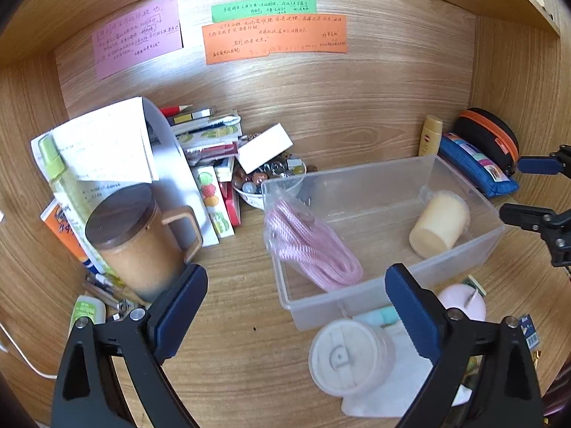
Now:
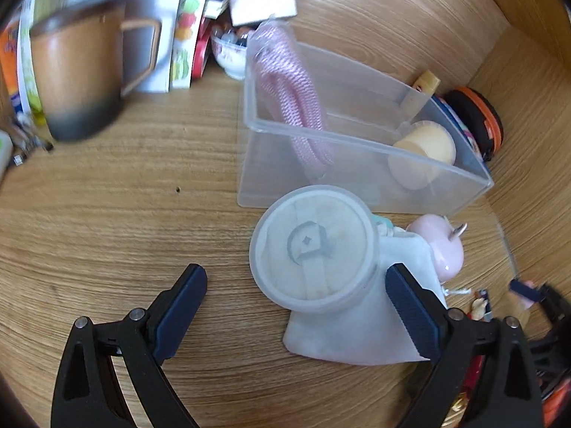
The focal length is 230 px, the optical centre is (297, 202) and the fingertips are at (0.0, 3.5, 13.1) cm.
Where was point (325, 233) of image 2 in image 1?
[349, 351]
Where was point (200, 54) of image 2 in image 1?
[232, 208]
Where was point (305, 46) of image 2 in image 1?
[310, 172]
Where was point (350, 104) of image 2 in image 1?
[369, 196]
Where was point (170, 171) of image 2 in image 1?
[245, 316]
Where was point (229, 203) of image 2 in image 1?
[292, 330]
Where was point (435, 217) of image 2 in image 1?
[455, 287]
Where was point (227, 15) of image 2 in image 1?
[238, 165]
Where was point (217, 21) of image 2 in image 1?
[233, 175]
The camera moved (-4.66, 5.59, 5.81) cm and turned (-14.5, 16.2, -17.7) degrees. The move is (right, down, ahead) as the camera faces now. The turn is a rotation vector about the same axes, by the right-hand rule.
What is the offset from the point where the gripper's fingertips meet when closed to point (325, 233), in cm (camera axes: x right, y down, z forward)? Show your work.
Match in image 1: (349, 351)
Lens distortion: large, but it has little effect on this depth
With the camera's turn undone = (349, 351) rotated by (14.5, -16.2, 17.7) degrees = (248, 277)
Parallax in x = 248 - 325 = -77 px
Pixels from centre = 248 - 297 = -49 px
Depth = (focal length × move right - pixels from centre × move ahead) / parallax = (230 × (-4.66) - (-49) × 5.81) / (-77) = (-1071.8 - (-284.69)) / (-77) = -787.11 / (-77) = 10.2 cm
Right of the camera = (x - centre x) × depth / focal length = (325 - 297) × 10.2 / 230 = 1.2 cm
Down from the camera = (y - centre y) × depth / focal length = (233 - 202) × 10.2 / 230 = 1.4 cm
From the fingertips = (right, down, depth) - fingertips = (1.2, 1.4, 10.2) - (0.0, 3.5, 13.1) = (1.2, -2.1, -2.9) cm
Would the fingertips close on that exact spot? no
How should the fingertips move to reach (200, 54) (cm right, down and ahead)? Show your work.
Match in image 1: (232, 208)
Lens distortion: too large to triangulate
Depth by eye ≈ 18.1 cm
Right of the camera ≈ -9.7 cm
Down from the camera ≈ -14.9 cm
From the fingertips = (right, down, depth) - fingertips = (-9.7, -14.9, 18.1) - (0.0, 3.5, 13.1) = (-9.7, -18.4, 5.0) cm
Would the fingertips close on that exact spot? no
